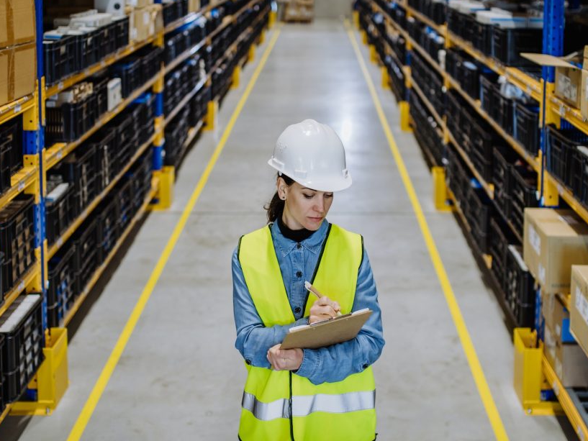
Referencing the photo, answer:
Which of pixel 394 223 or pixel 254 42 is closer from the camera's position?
pixel 394 223

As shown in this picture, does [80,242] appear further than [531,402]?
Yes

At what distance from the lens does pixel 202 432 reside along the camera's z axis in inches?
197

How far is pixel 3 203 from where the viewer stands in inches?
177

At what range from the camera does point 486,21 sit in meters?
7.00

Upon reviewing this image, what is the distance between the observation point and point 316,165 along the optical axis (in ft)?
9.20

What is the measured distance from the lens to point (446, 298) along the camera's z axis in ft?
23.2

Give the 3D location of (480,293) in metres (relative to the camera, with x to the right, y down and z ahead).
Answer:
(1.51, 0.59, 7.15)

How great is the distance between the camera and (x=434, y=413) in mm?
5217

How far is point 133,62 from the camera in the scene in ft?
26.3

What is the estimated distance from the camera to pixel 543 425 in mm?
5062

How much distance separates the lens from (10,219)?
468 centimetres

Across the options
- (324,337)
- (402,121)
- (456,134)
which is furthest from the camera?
(402,121)

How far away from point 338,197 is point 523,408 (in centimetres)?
500

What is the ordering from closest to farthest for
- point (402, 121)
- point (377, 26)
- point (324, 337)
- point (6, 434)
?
point (324, 337) → point (6, 434) → point (402, 121) → point (377, 26)

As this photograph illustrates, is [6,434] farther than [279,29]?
No

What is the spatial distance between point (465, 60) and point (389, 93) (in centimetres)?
828

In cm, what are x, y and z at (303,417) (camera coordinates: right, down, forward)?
(3, 63, 284)

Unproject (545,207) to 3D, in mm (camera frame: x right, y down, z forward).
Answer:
(1521, -79, 5353)

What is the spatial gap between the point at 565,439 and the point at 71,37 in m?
3.89

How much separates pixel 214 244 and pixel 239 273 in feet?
18.1

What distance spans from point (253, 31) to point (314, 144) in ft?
66.4

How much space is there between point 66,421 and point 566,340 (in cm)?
285
